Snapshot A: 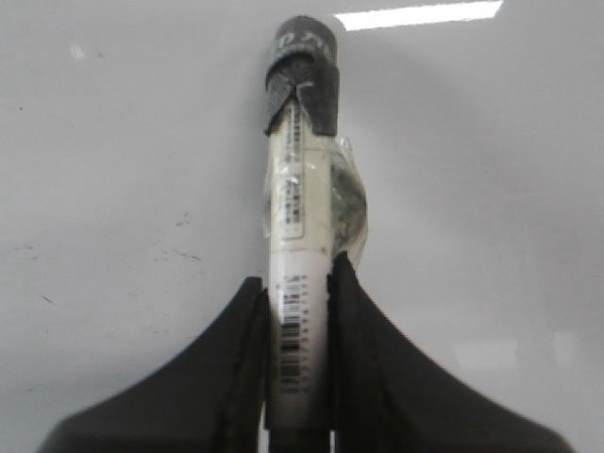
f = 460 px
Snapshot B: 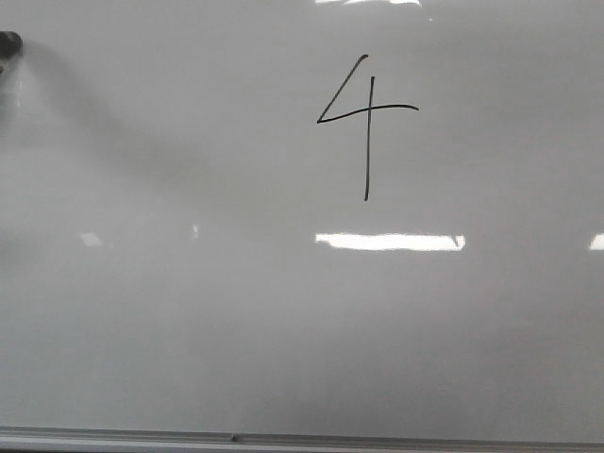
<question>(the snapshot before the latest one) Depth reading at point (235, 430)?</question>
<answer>0.068 m</answer>
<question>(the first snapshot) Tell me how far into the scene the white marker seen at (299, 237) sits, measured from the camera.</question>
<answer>0.114 m</answer>
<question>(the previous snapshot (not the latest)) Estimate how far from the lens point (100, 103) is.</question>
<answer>0.155 m</answer>
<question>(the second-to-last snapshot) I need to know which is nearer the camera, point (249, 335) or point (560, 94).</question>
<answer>point (249, 335)</answer>
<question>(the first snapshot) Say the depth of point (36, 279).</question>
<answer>0.175 m</answer>
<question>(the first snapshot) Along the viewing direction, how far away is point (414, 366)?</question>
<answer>0.080 m</answer>
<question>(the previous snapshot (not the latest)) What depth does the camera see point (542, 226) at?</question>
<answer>0.174 m</answer>
